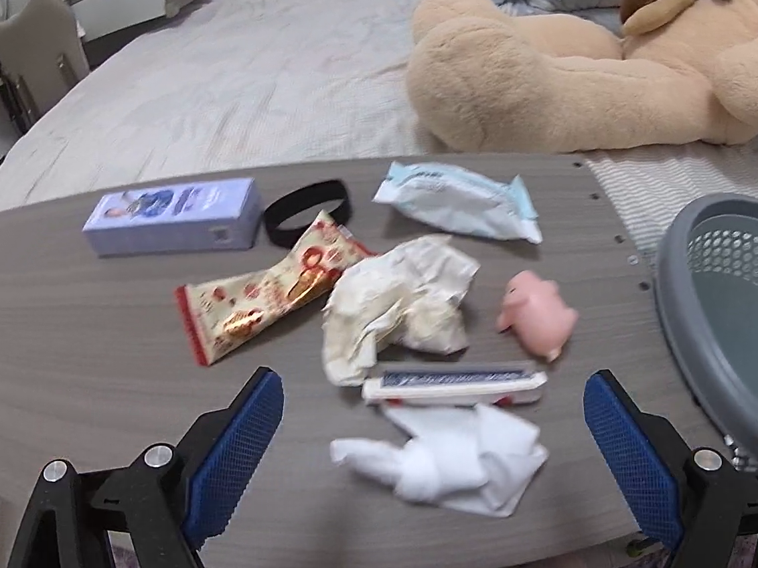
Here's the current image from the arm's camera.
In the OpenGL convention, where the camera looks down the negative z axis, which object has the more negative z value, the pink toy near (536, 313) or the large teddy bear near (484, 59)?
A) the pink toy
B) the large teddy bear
B) the large teddy bear
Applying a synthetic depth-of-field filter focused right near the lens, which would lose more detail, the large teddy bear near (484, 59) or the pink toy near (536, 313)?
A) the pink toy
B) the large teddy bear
B) the large teddy bear
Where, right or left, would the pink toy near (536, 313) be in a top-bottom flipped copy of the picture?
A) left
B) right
B) right
